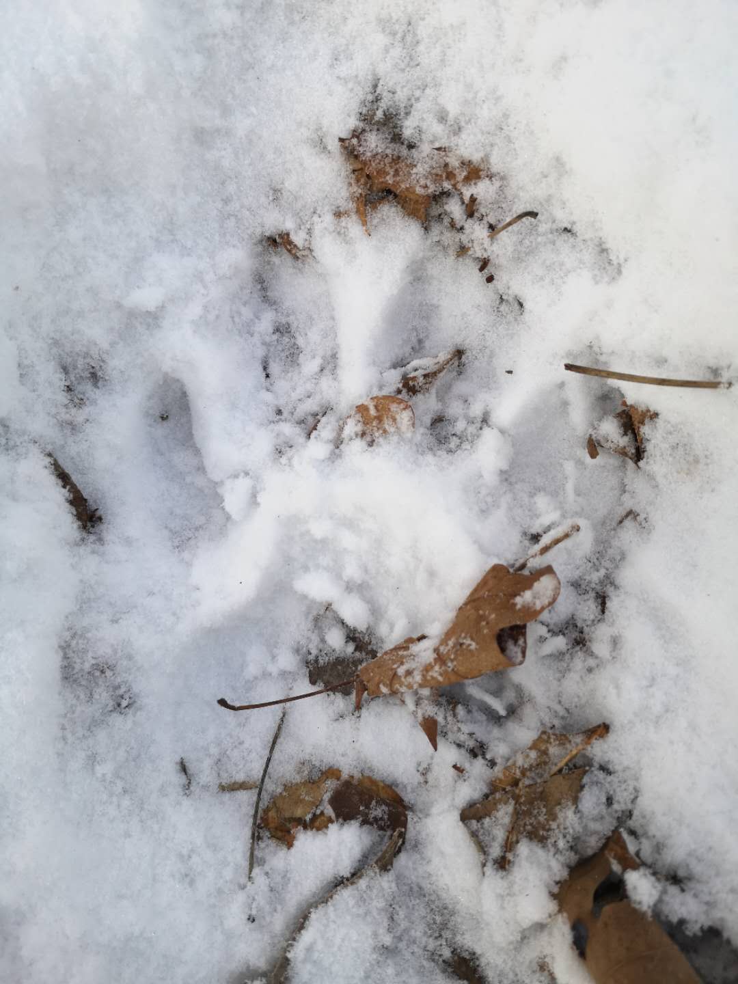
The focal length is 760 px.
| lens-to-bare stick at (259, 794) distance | 0.182 m |
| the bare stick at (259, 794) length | 0.042 m |
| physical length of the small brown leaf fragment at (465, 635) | 0.048 m |
